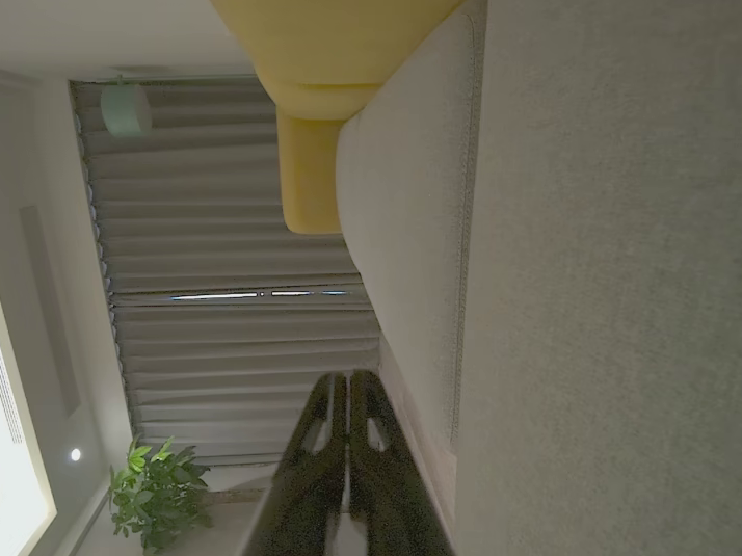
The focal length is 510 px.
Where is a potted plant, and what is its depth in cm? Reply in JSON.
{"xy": [156, 497], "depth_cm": 331.2}
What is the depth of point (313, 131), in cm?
258.9
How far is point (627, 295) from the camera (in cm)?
18.5
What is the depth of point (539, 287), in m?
0.254
